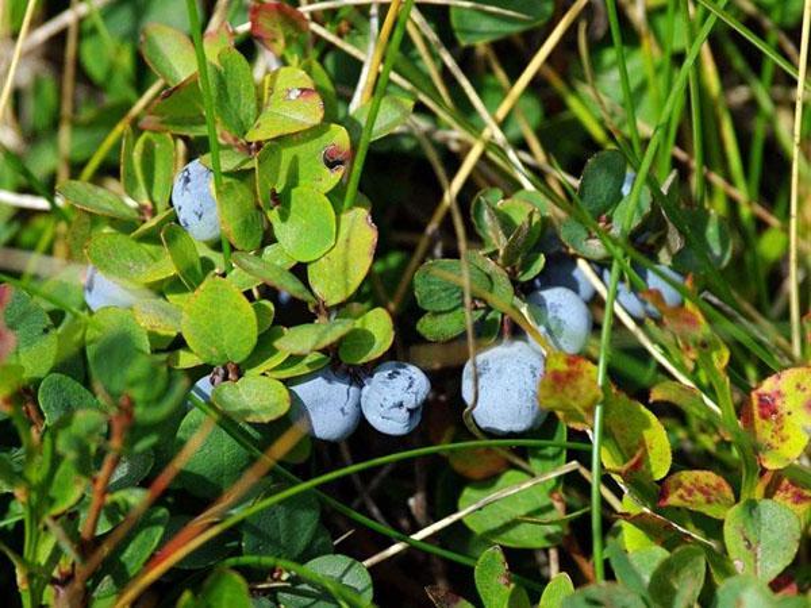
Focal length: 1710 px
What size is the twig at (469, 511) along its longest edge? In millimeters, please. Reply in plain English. The longest measurement of the twig at (469, 511) is around 25 millimeters.
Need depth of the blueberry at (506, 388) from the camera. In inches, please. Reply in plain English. Relative to the camera, the blueberry at (506, 388) sits at a depth of 7.1 inches.
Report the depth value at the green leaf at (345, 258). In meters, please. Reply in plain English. In this image, the depth of the green leaf at (345, 258) is roughly 0.180 meters.
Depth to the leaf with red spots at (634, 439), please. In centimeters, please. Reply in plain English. The estimated depth of the leaf with red spots at (634, 439) from the camera is 17.7 centimeters.
